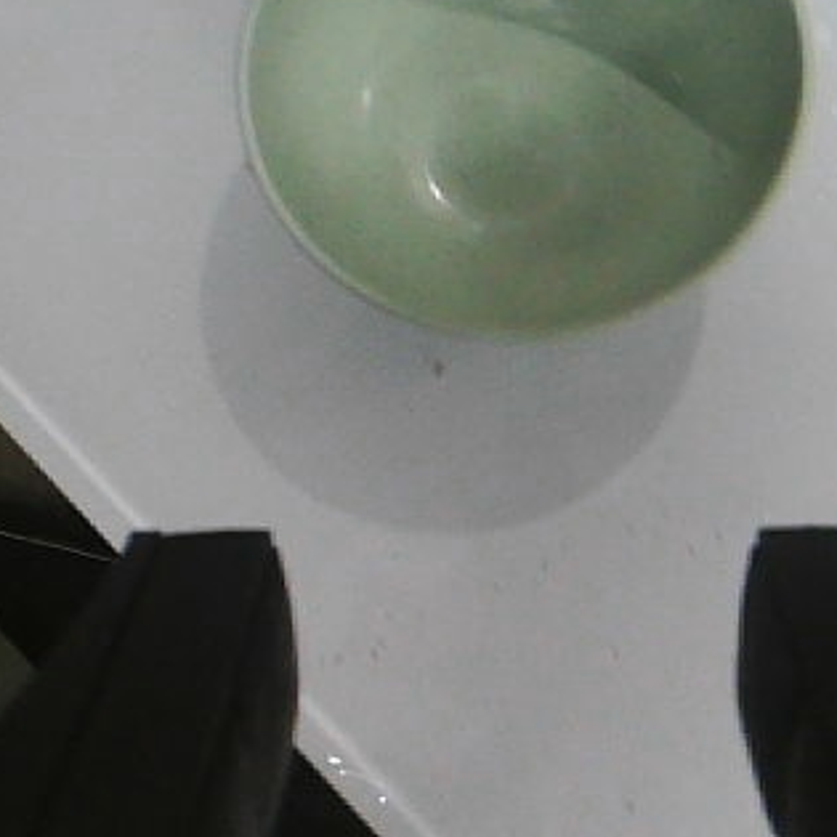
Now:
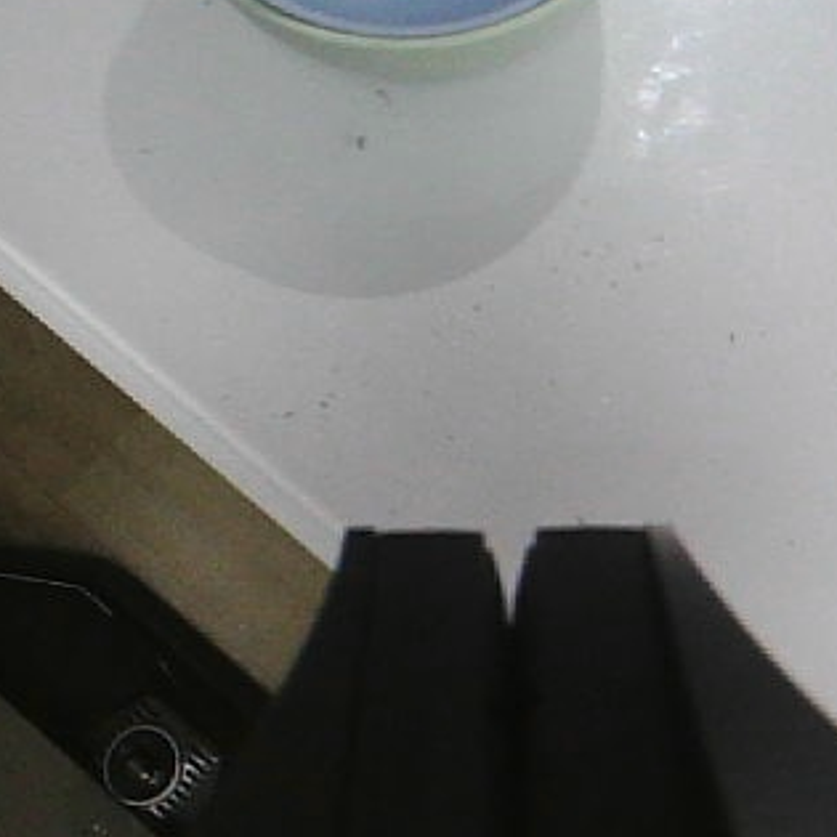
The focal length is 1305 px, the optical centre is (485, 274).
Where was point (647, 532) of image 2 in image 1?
on the gripper
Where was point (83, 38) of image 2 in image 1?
[163, 226]
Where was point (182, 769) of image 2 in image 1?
hidden
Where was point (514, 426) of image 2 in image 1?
[566, 702]
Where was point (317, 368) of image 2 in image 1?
[370, 615]
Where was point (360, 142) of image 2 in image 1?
[436, 368]
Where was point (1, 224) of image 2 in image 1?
[64, 423]
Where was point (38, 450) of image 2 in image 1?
hidden
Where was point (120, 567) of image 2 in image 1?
hidden
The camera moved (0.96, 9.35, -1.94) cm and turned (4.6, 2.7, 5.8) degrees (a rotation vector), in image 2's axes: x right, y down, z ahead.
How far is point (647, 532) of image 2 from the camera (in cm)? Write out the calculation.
In image 1: it moves with the camera, so can't triangulate
Depth by eye ≈ 11.5 cm
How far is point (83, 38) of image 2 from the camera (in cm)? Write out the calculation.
In image 1: (163, 226)
Lens distortion: small
Without the rotation = (163, 226) rotated by (-4.6, -2.7, -5.8) degrees = (99, 367)
Disparity in y = 367 - 38 = 329 px
Pixels from centre = 367 - 274 = 93 px
Depth = (focal length · move down - pixels from centre · move ahead) / disparity = (1305 · 9.35 - 93 · (-1.94)) / 329 = (12201.75 - (-180.42)) / 329 = 12382.17 / 329 = 37.6 cm
